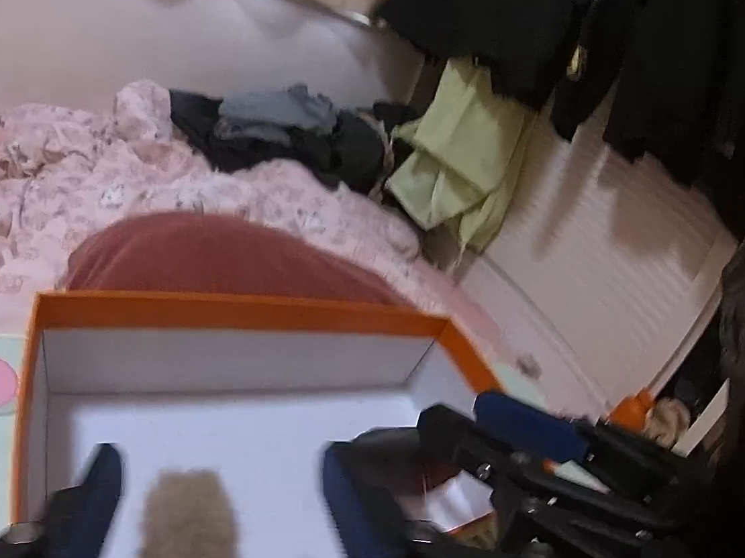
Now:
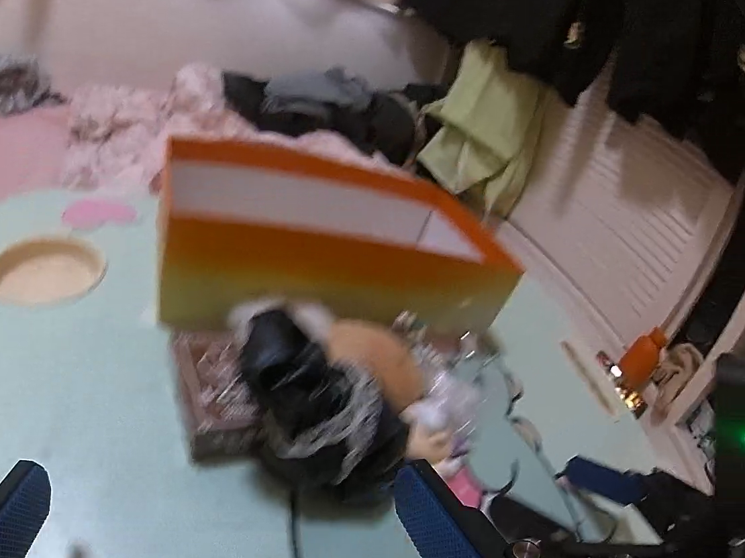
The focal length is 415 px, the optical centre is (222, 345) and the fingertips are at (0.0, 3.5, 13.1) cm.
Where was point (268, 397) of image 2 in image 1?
out of view
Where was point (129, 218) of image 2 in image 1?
[8, 393]
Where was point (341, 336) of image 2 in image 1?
out of view
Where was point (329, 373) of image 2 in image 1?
out of view
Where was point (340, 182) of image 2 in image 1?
[301, 330]
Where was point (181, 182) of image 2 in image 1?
[58, 356]
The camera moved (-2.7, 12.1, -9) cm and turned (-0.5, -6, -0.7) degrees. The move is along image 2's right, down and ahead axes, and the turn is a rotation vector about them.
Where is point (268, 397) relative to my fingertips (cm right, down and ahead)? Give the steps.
Same point in image 1: out of view, so can't triangulate
Depth by eye ≈ 12.7 cm
Right of the camera = (x - centre x) * depth / focal length = (268 - 222) * 12.7 / 415 = 1.4 cm
Down from the camera = (y - centre y) * depth / focal length = (397 - 345) * 12.7 / 415 = 1.6 cm
From the fingertips = (right, down, depth) - fingertips = (1.4, 1.6, 12.7) - (0.0, 3.5, 13.1) = (1.4, -1.9, -0.4) cm
Between the fingers? no
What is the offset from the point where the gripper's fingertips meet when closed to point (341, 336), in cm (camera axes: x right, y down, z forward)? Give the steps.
Same point in image 1: out of view, so can't triangulate
Depth by eye ≈ 19.0 cm
Right of the camera ≈ 5.6 cm
Down from the camera ≈ -0.4 cm
From the fingertips = (right, down, depth) - fingertips = (5.6, -0.4, 19.0) - (0.0, 3.5, 13.1) = (5.6, -3.9, 5.9) cm
Between the fingers? no
